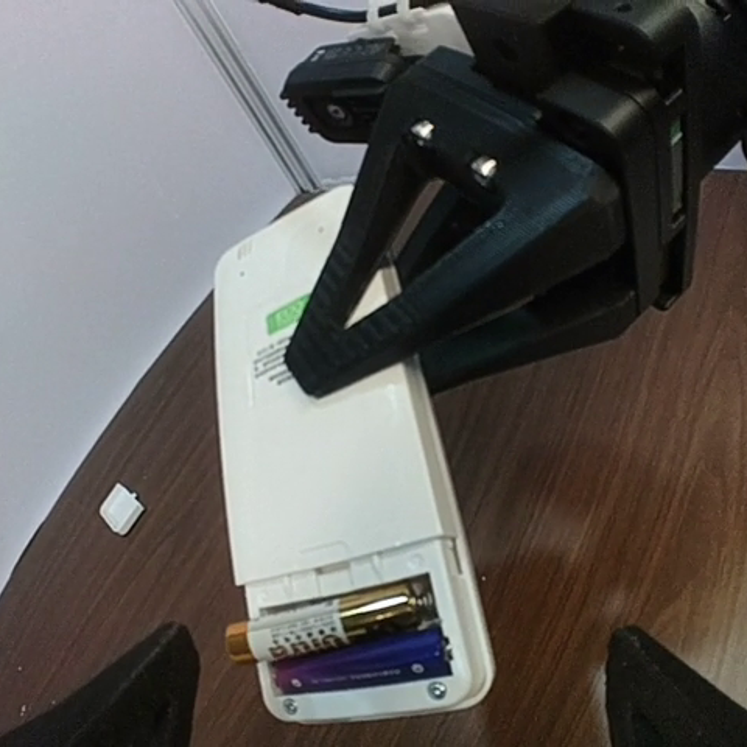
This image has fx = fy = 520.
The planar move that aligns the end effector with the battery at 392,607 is 1 millimetre to the left and 7 millimetres up.
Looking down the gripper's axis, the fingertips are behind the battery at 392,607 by 8 millimetres.
